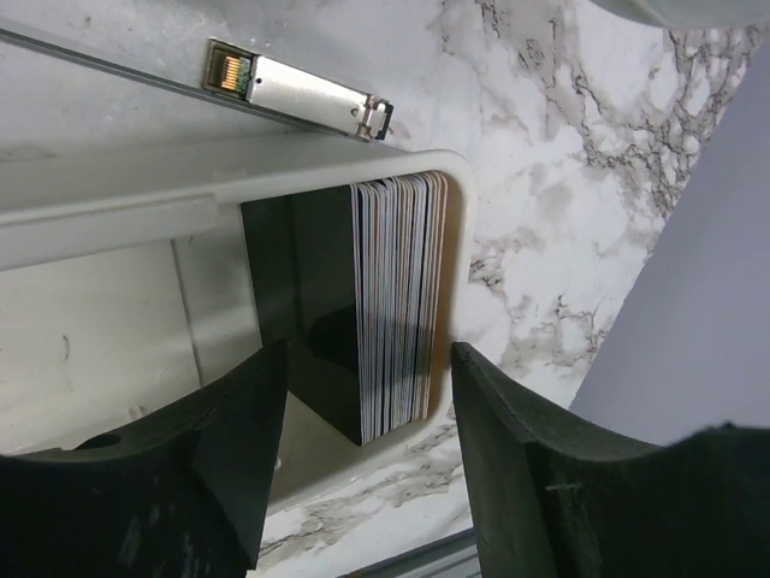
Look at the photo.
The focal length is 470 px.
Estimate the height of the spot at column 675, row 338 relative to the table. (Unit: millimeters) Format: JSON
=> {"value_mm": 35}
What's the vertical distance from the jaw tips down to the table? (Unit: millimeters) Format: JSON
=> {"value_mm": 47}
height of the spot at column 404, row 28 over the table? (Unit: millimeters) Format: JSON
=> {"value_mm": 0}
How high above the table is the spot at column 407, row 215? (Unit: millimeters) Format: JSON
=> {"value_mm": 58}
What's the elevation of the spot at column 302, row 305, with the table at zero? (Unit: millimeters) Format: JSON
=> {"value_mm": 33}
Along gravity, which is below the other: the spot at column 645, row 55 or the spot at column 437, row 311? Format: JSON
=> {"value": "spot at column 645, row 55"}
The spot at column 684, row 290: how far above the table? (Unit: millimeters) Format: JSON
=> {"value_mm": 25}
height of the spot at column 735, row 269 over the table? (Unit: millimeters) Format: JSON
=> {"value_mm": 46}
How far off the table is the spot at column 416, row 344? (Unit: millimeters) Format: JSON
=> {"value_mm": 58}
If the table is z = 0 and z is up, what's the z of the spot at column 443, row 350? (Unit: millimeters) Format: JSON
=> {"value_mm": 59}
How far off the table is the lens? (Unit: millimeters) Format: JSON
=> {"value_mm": 148}
